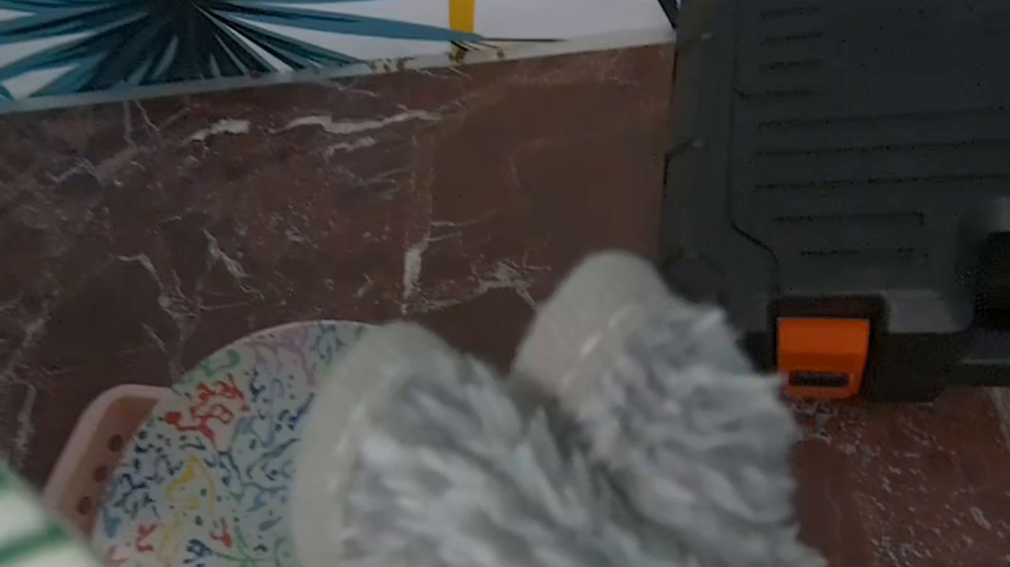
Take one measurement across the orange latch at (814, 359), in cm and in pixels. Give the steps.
Physical size: about 3.6 cm
Edges: (777, 359), (865, 359)
Apparent size = 865 - 777 = 88 px
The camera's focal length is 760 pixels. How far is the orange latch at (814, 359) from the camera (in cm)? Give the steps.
Distance = focal length * physical size / apparent size = 760 * 3.6 / 88 = 31.1 cm
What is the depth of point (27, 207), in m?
0.58
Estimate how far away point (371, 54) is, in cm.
58.3
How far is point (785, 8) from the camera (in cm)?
38.3
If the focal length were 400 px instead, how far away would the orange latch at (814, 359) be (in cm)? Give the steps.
Distance = focal length * physical size / apparent size = 400 * 3.6 / 88 = 16.4 cm
